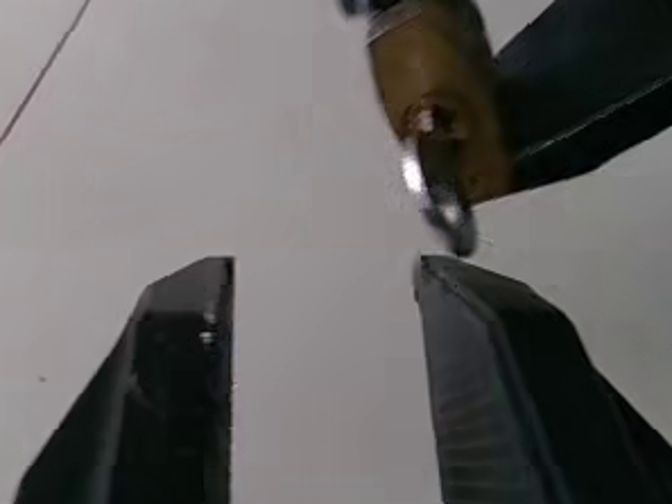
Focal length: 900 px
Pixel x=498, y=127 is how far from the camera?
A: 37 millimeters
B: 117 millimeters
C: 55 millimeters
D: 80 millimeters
B
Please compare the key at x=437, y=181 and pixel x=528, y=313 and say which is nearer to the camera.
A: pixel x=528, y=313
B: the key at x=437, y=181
A
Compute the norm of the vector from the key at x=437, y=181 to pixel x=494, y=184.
9 millimeters
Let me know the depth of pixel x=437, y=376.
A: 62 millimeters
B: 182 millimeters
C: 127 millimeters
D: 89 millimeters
D
